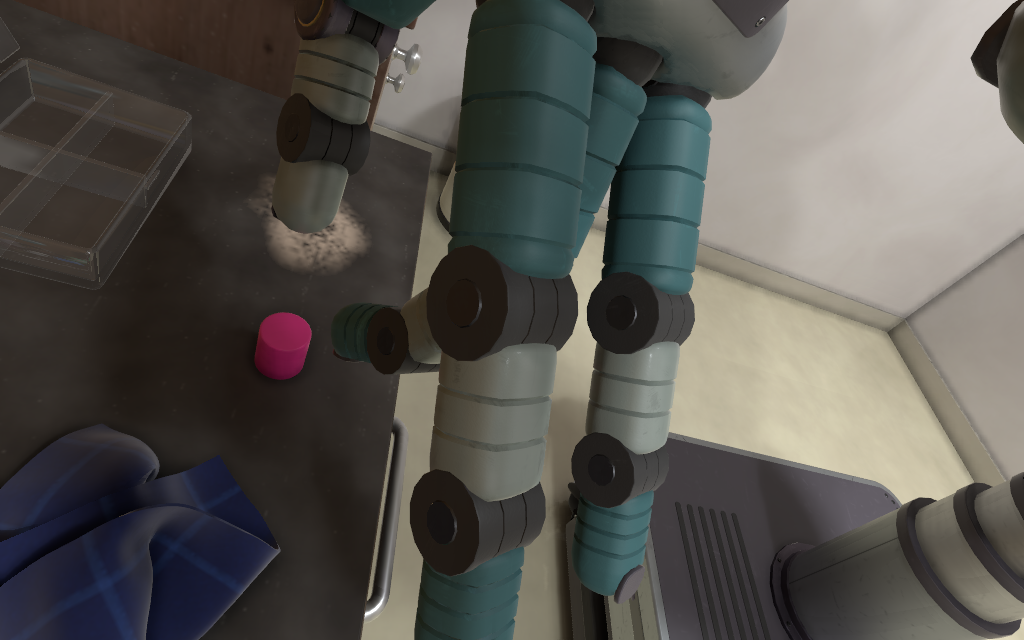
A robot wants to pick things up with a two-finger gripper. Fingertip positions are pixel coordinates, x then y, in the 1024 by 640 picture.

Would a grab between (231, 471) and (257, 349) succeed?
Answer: No

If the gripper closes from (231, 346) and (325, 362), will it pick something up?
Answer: Yes

